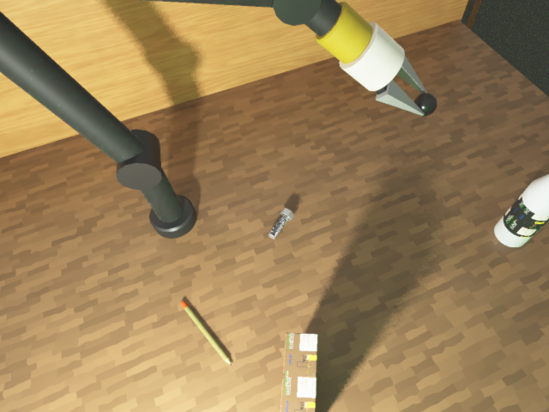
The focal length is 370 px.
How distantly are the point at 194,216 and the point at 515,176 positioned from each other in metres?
0.678

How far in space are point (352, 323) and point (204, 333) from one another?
252 millimetres

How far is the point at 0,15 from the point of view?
0.407 m

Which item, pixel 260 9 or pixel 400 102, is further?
pixel 260 9

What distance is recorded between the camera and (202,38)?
0.852 meters

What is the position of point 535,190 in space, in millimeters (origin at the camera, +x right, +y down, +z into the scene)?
(420, -26, 576)

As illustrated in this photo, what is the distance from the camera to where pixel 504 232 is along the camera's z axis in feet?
2.199

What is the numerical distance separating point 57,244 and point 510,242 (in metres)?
0.878

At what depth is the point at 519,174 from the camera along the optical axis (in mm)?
769

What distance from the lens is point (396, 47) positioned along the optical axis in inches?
21.64

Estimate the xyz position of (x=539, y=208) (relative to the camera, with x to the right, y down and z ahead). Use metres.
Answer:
(0.429, 0.003, 0.578)

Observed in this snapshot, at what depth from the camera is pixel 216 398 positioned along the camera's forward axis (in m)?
0.596

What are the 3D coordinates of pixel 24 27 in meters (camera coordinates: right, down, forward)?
(-0.456, -0.328, 0.719)

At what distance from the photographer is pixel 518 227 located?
2.088 ft

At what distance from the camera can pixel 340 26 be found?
0.511 m

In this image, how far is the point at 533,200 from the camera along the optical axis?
0.581 metres

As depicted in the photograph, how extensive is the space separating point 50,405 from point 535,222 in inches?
33.21

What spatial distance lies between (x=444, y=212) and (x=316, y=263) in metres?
0.282

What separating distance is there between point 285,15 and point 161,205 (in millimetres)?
382
